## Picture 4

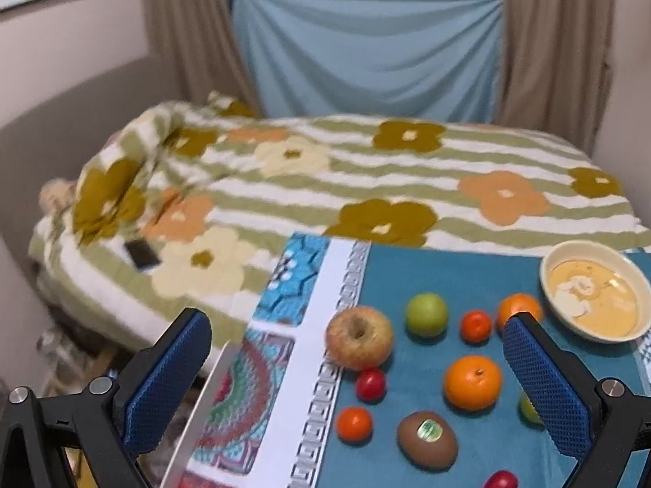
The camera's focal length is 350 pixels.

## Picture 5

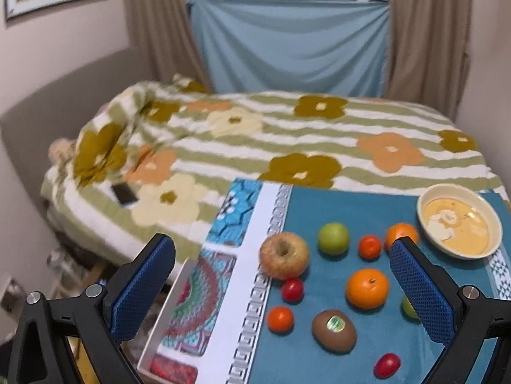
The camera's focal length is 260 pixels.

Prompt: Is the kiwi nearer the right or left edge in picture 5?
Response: Right.

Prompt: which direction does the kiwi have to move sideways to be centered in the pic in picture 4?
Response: Left.

